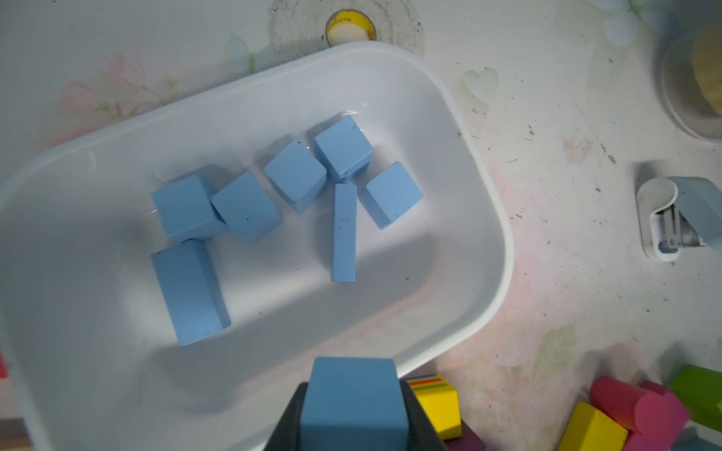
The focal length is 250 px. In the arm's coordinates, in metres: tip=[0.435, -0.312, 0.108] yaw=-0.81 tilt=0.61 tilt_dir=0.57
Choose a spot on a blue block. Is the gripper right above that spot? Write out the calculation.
Blue block: at (184, 270)
Going straight down, the gripper lands at: (353, 384)
Gap right in the image ≈ -0.099 m
Gap up in the image ≈ 0.042 m
Image right, in the arm's axes = (cos(yaw), sin(yaw)) = (cos(-0.81), sin(-0.81)) = (0.689, -0.724)
Image up, in the arm's axes = (-sin(yaw), cos(yaw)) = (0.724, 0.689)
Move = gap right × image right + gap up × image up = -0.099 × (0.689, -0.724) + 0.042 × (0.724, 0.689) = (-0.038, 0.101) m
New position = tip + move = (0.435, -0.312) + (-0.038, 0.101) = (0.397, -0.211) m
Length of the move = √((-0.038)² + 0.101²) = 0.108 m
Lined up (within 0.02 m)? 0.108 ≥ 0.02, so no
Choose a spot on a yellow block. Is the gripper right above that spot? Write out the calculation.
Yellow block: at (592, 433)
Going straight down, the gripper lands at: (353, 384)
Gap right in the image ≈ 0.187 m
Gap up in the image ≈ -0.069 m
Image right, in the arm's axes = (cos(yaw), sin(yaw)) = (cos(-0.81), sin(-0.81)) = (0.689, -0.724)
Image up, in the arm's axes = (-sin(yaw), cos(yaw)) = (0.724, 0.689)
Move = gap right × image right + gap up × image up = 0.187 × (0.689, -0.724) + (-0.069) × (0.724, 0.689) = (0.079, -0.183) m
New position = tip + move = (0.435, -0.312) + (0.079, -0.183) = (0.514, -0.495) m
Length of the move = √(0.079² + (-0.183)²) = 0.199 m
Lined up (within 0.02 m)? 0.199 ≥ 0.02, so no
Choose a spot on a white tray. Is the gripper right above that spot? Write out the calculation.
White tray: at (111, 390)
Going straight down, the gripper lands at: (353, 384)
Gap right in the image ≈ -0.130 m
Gap up in the image ≈ -0.022 m
Image right, in the arm's axes = (cos(yaw), sin(yaw)) = (cos(-0.81), sin(-0.81)) = (0.689, -0.724)
Image up, in the arm's axes = (-sin(yaw), cos(yaw)) = (0.724, 0.689)
Move = gap right × image right + gap up × image up = -0.130 × (0.689, -0.724) + (-0.022) × (0.724, 0.689) = (-0.105, 0.079) m
New position = tip + move = (0.435, -0.312) + (-0.105, 0.079) = (0.330, -0.233) m
Length of the move = √((-0.105)² + 0.079²) = 0.131 m
Lined up (within 0.02 m)? 0.131 ≥ 0.02, so no
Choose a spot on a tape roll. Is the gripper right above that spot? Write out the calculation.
Tape roll: at (304, 19)
Going straight down, the gripper lands at: (353, 384)
Gap right in the image ≈ -0.027 m
Gap up in the image ≈ 0.226 m
Image right, in the arm's axes = (cos(yaw), sin(yaw)) = (cos(-0.81), sin(-0.81)) = (0.689, -0.724)
Image up, in the arm's axes = (-sin(yaw), cos(yaw)) = (0.724, 0.689)
Move = gap right × image right + gap up × image up = -0.027 × (0.689, -0.724) + 0.226 × (0.724, 0.689) = (0.145, 0.175) m
New position = tip + move = (0.435, -0.312) + (0.145, 0.175) = (0.580, -0.137) m
Length of the move = √(0.145² + 0.175²) = 0.227 m
Lined up (within 0.02 m)? 0.227 ≥ 0.02, so no
